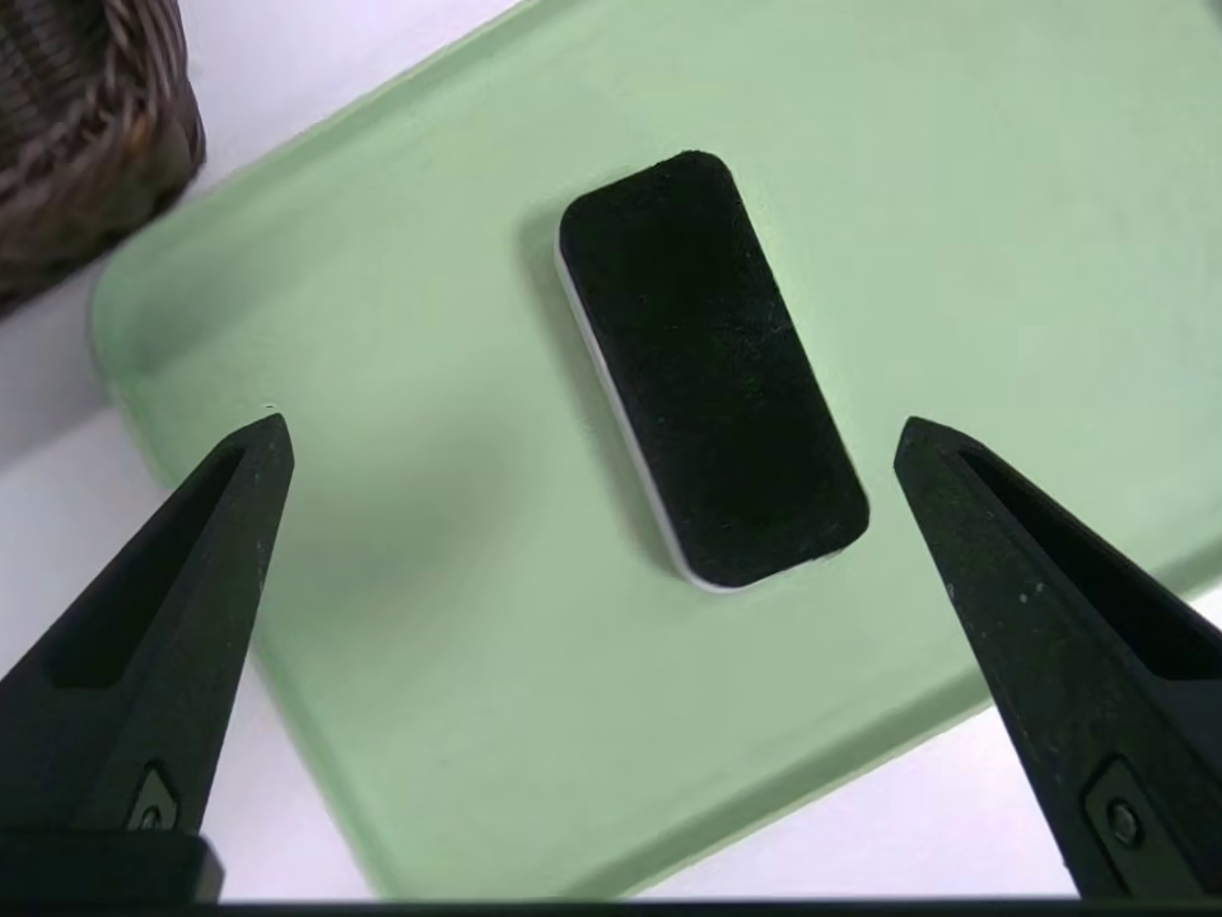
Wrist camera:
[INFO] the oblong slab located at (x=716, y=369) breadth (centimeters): 6
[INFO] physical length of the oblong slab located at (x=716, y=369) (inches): 5
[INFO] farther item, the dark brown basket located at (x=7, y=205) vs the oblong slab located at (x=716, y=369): oblong slab
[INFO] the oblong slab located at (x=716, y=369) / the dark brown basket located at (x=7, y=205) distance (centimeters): 18
